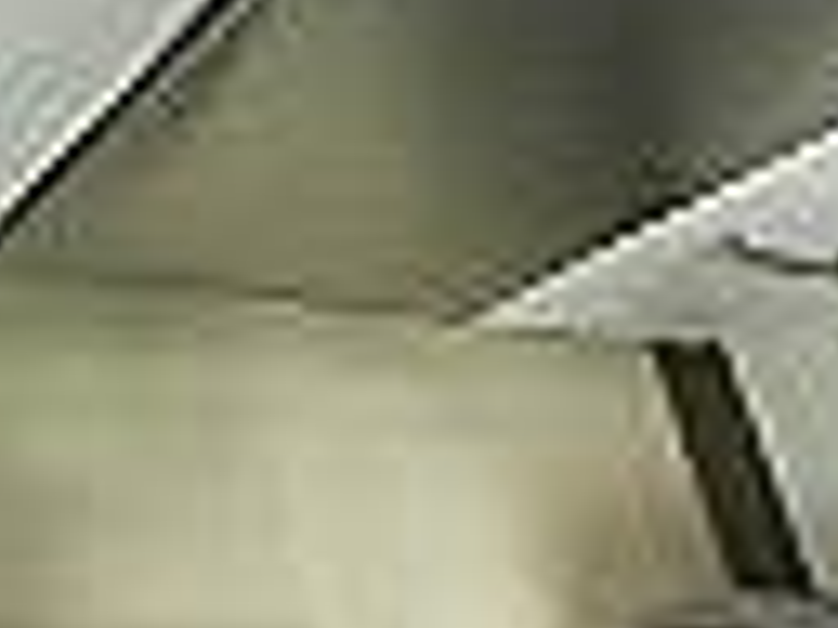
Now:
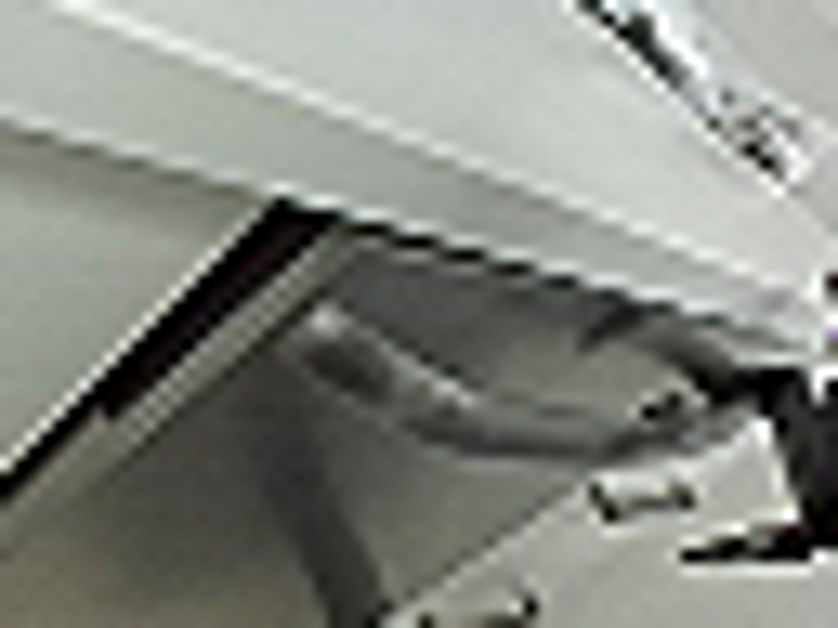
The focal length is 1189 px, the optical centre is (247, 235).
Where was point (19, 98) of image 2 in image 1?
out of view
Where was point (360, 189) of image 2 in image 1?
out of view
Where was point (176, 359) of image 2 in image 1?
out of view
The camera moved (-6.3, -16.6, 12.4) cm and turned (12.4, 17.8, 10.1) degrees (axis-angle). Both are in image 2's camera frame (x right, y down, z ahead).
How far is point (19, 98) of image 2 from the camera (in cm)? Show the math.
Same point in image 1: out of view, so can't triangulate
Depth ≈ 30.9 cm
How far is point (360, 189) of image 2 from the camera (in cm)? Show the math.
Same point in image 1: out of view, so can't triangulate
Depth ≈ 41.7 cm
